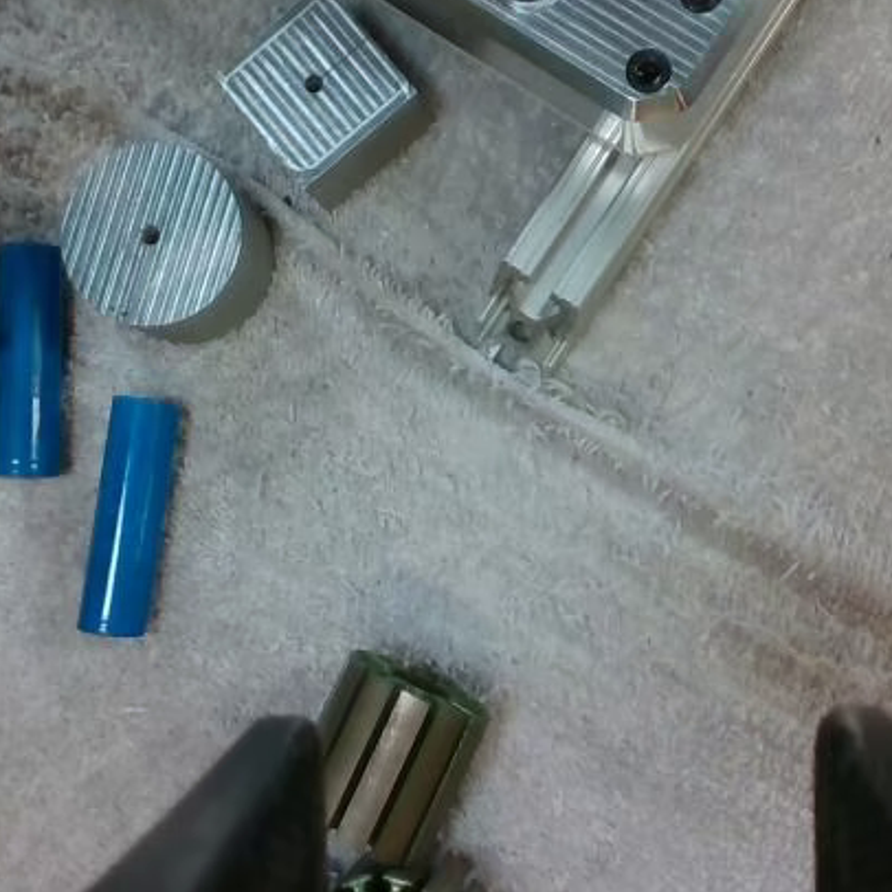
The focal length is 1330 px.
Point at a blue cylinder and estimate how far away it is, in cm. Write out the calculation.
Pixel: (141, 442)
Edge pixels: (113, 635), (149, 398)
Size in pixels = √((149 - 113)² + (635 - 398)²) = 240 px
Actual size ≈ 6.3 cm
Distance from the camera = focal length · actual size / size in pixels = 1330 · 6.3 / 240 = 34.9 cm
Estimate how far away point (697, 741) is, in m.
0.35
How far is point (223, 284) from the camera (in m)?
0.34
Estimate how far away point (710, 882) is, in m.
0.34
